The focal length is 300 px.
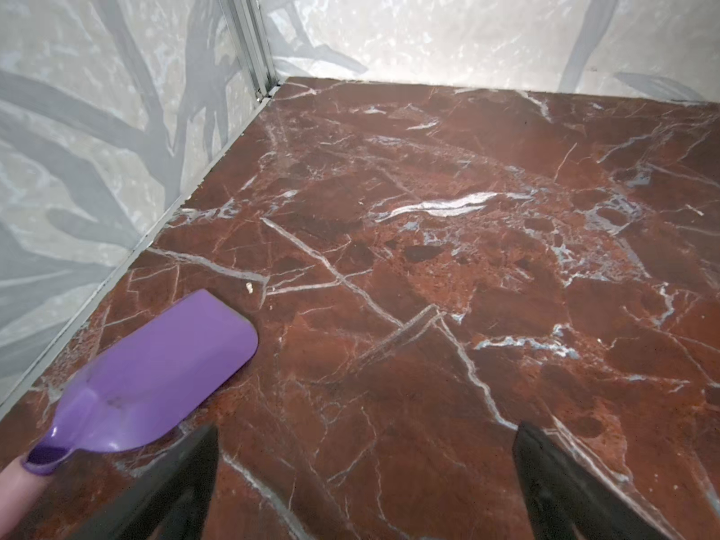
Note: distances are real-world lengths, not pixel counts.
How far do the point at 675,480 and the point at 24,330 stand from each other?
16.08 inches

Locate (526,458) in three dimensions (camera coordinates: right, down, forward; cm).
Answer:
(4.9, 5.1, 8.7)

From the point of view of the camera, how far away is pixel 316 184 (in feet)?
0.86

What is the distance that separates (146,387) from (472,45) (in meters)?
0.42

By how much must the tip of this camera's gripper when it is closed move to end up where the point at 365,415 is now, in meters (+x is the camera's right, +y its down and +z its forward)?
(0.001, 0.020, 0.060)

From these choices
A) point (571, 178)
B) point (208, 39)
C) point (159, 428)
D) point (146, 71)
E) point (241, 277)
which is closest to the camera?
point (159, 428)

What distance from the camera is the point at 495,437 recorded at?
0.14 meters

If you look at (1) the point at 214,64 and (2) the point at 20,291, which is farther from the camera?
(1) the point at 214,64

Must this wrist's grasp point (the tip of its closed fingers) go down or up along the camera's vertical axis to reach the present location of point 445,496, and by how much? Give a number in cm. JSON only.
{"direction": "down", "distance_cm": 4.4}

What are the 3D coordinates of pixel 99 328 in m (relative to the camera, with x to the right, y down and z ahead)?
(-0.168, 0.035, 0.198)

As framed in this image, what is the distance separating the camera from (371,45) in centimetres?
37.1

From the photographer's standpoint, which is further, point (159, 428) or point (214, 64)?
point (214, 64)

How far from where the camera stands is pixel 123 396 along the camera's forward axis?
0.478 ft

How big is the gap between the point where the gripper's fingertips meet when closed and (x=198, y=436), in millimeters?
49

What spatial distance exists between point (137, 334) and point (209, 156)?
0.28m

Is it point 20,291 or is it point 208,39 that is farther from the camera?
point 208,39

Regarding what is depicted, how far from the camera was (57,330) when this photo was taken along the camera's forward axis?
0.25 metres

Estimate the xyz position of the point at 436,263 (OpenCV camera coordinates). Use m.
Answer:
(0.053, -0.004, 0.206)

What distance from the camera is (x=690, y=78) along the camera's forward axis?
31.0cm

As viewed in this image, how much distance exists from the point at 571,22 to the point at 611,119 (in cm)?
10.9

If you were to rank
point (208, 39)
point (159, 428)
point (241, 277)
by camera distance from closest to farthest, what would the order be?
point (159, 428)
point (241, 277)
point (208, 39)

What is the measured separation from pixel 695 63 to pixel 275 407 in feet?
1.61

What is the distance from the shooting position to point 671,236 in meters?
0.20

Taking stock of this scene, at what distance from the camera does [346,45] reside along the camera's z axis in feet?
1.24

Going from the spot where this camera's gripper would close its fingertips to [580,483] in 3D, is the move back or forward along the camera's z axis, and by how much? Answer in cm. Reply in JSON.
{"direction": "back", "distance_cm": 2.8}

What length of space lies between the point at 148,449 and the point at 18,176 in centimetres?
20.7

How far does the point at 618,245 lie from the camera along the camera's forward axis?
0.20 metres
